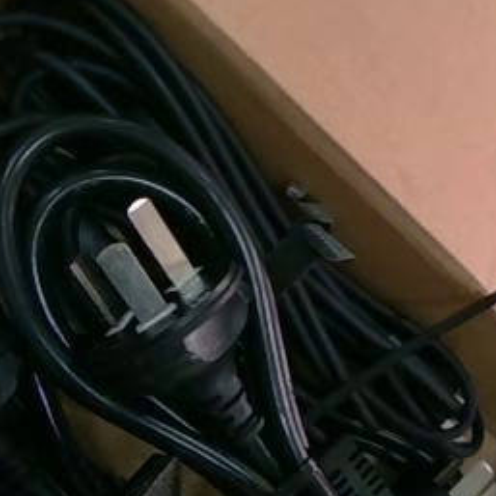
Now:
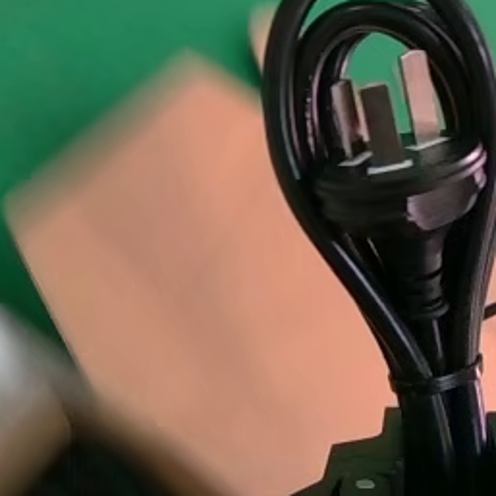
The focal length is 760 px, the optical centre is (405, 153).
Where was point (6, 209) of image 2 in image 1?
out of view
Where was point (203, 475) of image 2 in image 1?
[230, 40]
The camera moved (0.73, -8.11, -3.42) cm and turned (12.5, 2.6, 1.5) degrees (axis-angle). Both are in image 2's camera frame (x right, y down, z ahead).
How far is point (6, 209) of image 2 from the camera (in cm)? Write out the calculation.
Match in image 1: out of view, so can't triangulate
Depth ≈ 26.5 cm
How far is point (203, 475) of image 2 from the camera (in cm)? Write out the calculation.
Match in image 1: (230, 40)
Lens distortion: small
With the camera's turn undone = (230, 40) rotated by (-12.5, -2.6, -1.5) degrees = (194, 211)
Parallax in y = 211 - 475 = -264 px
Pixels from centre = 211 - 153 = 58 px
Depth = (focal length * move down - pixels from centre * move ahead) / parallax = (760 * (-8.11) - 58 * (-3.42)) / (-264) = (-6163.6 - (-198.36)) / (-264) = -5965.24 / (-264) = 22.6 cm
